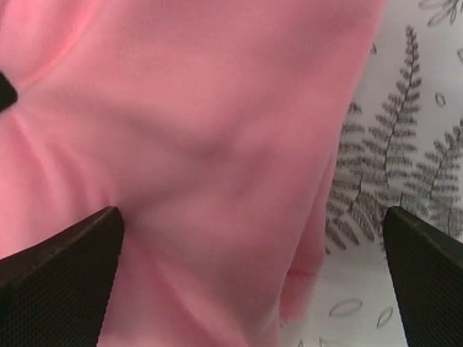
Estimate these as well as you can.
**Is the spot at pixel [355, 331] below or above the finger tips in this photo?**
Below.

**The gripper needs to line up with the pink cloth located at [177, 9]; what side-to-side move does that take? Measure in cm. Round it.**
Left 2 cm.

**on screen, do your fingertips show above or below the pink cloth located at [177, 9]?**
Below.

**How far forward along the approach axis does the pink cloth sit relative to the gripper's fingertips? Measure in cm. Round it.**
Approximately 3 cm.

